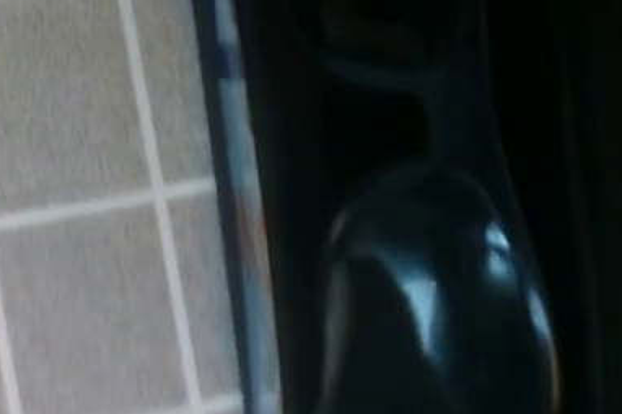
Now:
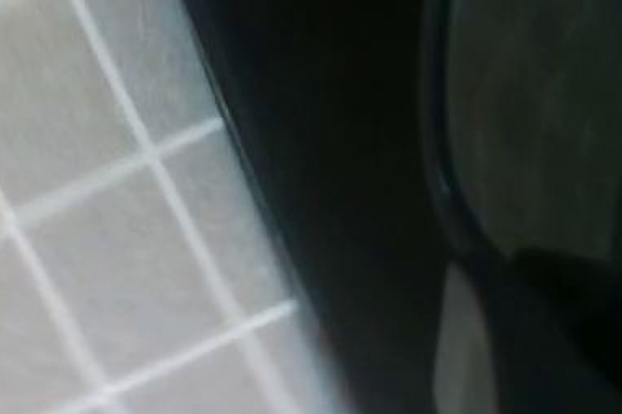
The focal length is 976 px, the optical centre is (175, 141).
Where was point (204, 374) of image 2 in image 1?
[98, 233]
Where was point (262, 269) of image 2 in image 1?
[196, 137]
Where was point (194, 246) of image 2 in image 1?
[130, 89]
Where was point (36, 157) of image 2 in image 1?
out of view
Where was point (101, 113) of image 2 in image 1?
out of view
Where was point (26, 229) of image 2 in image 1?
out of view
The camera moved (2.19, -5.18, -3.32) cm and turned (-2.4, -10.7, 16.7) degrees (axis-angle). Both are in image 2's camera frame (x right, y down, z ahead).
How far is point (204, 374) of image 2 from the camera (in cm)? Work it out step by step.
Match in image 1: (98, 233)
Lens distortion: small
With the camera's turn undone = (98, 233) rotated by (2.4, 10.7, -16.7) degrees = (302, 184)
Shift in y = 184 − 374 = -190 px
Pixels from centre = 184 − 141 = 43 px
Depth = (focal length × move down − pixels from centre × move ahead) / shift = (976 × (-5.18) − 43 × (-3.32)) / (-190) = (-5055.68 − (-142.76)) / (-190) = -4912.92 / (-190) = 25.9 cm
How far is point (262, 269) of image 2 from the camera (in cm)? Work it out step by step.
Match in image 1: (196, 137)
Lens distortion: small
With the camera's turn undone = (196, 137) rotated by (2.4, 10.7, -16.7) degrees = (371, 63)
Shift in y = 63 − 269 = -206 px
Pixels from centre = 63 − 141 = -78 px
Depth = (focal length × move down − pixels from centre × move ahead) / shift = (976 × (-5.18) − (-78) × (-3.32)) / (-206) = (-5055.68 − 258.96) / (-206) = -5314.64 / (-206) = 25.8 cm
